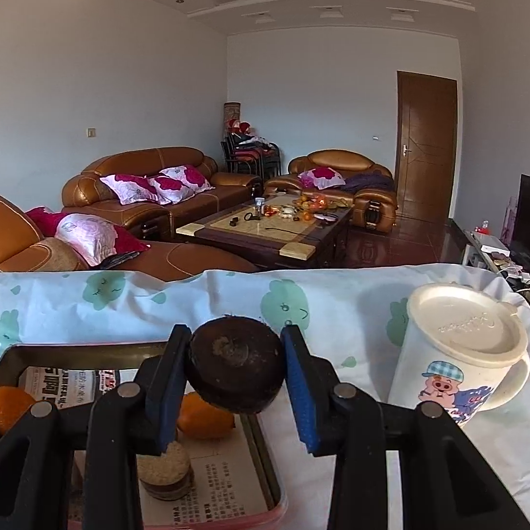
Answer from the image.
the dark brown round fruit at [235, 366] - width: 4 cm
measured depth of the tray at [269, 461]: 16 cm
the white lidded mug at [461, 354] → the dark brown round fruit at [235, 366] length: 13 cm
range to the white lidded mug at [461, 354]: 12 cm
